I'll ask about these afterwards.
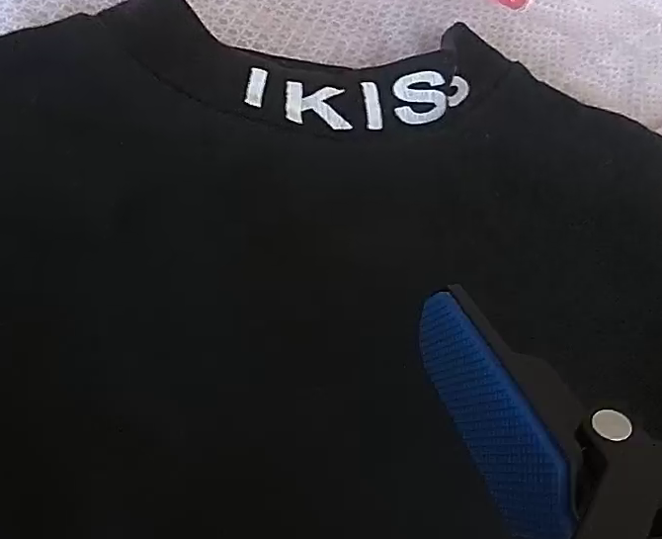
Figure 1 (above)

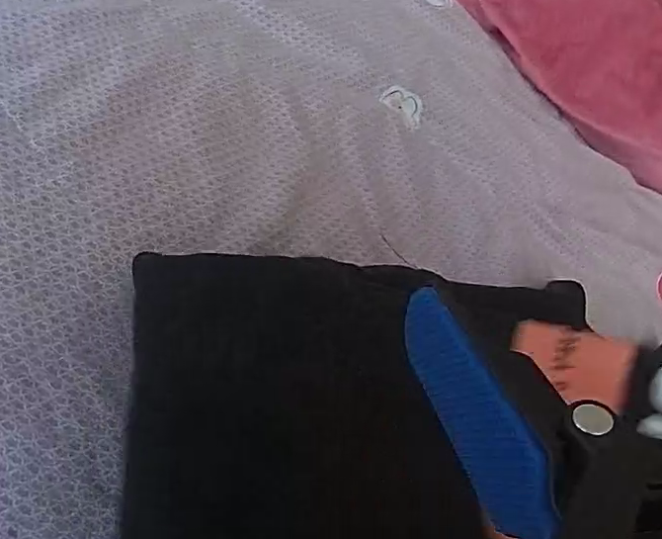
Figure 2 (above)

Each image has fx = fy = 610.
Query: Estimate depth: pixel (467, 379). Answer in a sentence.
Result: The range from the camera to pixel (467, 379) is 9.8 centimeters.
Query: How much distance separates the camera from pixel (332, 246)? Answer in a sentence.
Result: Relative to the camera, pixel (332, 246) sits at a depth of 29.2 centimeters.
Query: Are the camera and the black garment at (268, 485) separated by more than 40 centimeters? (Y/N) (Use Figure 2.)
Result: N
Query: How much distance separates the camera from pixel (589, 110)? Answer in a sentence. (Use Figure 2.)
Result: The depth of pixel (589, 110) is 53.1 centimeters.
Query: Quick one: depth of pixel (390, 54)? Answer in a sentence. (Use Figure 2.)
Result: The camera's distance to pixel (390, 54) comes out to 41.6 centimeters.
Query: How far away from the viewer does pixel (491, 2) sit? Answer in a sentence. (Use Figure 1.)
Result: The camera sees pixel (491, 2) at a depth of 27.7 centimeters.
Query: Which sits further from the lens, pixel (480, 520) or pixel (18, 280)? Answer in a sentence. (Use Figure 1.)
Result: Of pixel (18, 280) and pixel (480, 520), the camera is farther from pixel (480, 520).
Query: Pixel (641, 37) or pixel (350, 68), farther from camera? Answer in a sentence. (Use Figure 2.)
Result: For pixel (641, 37) versus pixel (350, 68), the deeper object is pixel (641, 37).
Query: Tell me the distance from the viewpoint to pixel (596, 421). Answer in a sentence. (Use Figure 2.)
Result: The camera is separated from pixel (596, 421) by 8.2 centimeters.
